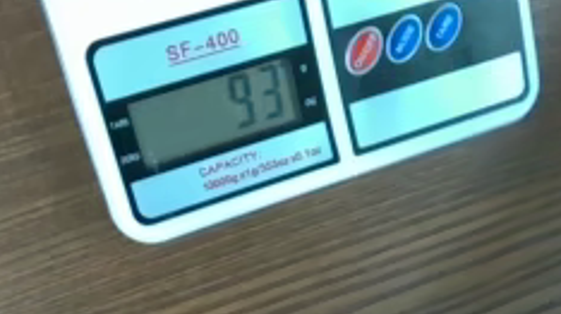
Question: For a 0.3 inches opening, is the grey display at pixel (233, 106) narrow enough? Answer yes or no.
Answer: No.

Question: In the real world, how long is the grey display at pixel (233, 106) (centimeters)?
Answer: ~5.1 centimeters.

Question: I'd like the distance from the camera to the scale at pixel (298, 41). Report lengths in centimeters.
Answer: ~23.5 centimeters.

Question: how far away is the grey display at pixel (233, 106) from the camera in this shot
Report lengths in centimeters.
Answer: ~23.4 centimeters.

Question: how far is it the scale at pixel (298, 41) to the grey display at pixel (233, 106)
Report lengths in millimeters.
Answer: ~28 millimeters.

